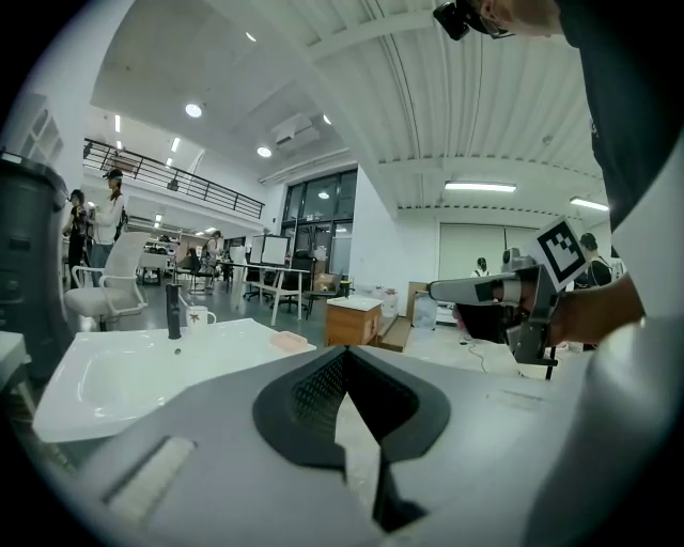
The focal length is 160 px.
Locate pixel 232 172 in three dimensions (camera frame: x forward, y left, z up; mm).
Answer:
(5020, 4372, 3893)

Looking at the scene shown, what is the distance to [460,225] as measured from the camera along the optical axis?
350.1cm

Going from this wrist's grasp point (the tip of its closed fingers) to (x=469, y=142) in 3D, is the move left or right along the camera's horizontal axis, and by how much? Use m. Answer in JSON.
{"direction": "right", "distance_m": 1.595}

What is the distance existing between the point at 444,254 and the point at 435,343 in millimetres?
2280

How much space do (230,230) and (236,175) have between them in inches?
89.29

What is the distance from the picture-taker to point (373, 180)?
2460 millimetres

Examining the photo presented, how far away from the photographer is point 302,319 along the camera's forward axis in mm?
2318

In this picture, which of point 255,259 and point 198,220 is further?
point 198,220

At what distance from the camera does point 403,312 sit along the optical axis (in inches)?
152.33

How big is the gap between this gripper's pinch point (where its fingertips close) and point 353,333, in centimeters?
134.5

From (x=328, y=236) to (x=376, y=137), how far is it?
3.869 meters

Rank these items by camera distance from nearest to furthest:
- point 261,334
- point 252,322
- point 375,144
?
point 261,334
point 252,322
point 375,144

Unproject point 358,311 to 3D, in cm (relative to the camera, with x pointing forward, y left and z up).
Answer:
(134.2, -12.6, -34.1)

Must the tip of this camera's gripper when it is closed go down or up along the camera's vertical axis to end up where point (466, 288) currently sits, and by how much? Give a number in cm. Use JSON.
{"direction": "up", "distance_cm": 3.4}

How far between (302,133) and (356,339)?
5915 mm

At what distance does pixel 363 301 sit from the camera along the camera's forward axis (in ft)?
5.296

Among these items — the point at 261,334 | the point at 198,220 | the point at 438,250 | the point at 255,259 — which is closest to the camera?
the point at 261,334

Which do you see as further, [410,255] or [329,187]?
[329,187]

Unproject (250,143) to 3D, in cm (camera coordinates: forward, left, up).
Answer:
(450.6, 340.9, 468.7)

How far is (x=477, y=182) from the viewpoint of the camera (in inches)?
70.72

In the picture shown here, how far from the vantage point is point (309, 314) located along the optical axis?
8.430 ft

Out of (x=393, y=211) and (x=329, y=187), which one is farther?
(x=329, y=187)

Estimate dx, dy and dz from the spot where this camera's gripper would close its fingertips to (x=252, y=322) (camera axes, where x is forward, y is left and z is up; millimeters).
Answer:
(543, 417, -176)

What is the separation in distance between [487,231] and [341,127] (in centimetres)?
407.6

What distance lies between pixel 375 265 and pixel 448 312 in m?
2.193

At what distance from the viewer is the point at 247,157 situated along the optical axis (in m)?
5.106

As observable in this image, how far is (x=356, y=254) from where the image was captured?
14.799 feet
